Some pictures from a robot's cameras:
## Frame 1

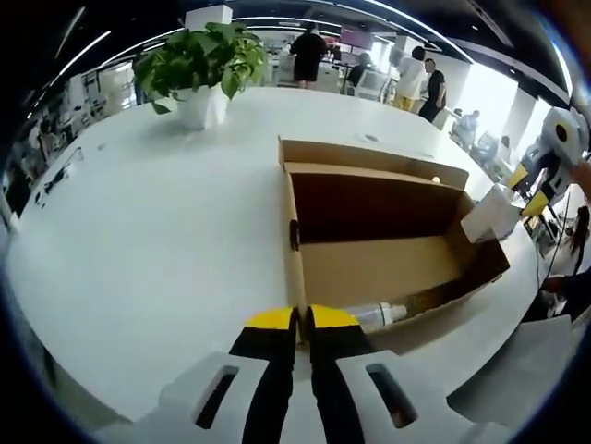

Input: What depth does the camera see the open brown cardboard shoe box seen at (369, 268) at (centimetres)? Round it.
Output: 23 cm
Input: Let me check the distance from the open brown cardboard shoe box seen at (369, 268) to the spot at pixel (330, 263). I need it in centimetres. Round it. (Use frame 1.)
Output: 5 cm
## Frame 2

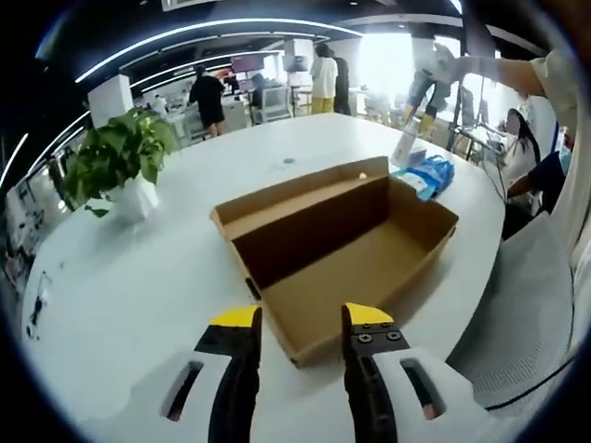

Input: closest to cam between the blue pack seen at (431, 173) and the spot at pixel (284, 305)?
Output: the spot at pixel (284, 305)
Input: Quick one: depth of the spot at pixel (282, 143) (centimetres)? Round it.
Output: 72 cm
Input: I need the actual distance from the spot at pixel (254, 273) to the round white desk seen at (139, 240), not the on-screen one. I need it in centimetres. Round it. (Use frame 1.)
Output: 19 cm
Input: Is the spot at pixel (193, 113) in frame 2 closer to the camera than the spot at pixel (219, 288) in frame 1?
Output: no
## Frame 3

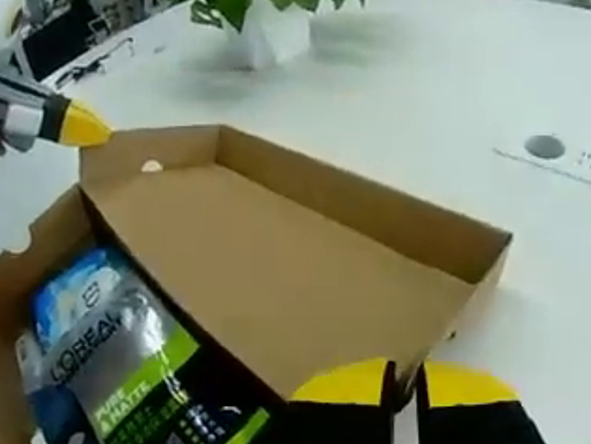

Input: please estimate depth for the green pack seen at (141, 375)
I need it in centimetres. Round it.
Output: 18 cm
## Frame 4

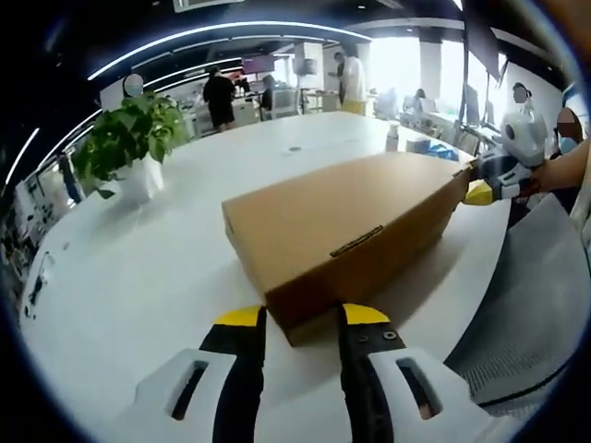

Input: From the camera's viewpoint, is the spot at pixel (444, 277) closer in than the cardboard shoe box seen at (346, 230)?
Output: no
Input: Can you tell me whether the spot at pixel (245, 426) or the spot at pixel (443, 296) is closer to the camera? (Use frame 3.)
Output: the spot at pixel (245, 426)
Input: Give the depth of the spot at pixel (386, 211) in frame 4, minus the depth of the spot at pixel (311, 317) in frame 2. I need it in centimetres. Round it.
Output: -10 cm
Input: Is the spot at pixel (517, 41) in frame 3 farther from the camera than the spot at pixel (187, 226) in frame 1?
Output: yes
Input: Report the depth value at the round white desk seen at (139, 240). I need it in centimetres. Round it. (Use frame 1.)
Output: 21 cm
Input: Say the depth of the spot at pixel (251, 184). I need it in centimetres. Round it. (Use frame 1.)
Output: 31 cm
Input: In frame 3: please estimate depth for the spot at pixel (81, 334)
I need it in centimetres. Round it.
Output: 21 cm
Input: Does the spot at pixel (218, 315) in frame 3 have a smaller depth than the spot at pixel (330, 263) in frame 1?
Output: yes
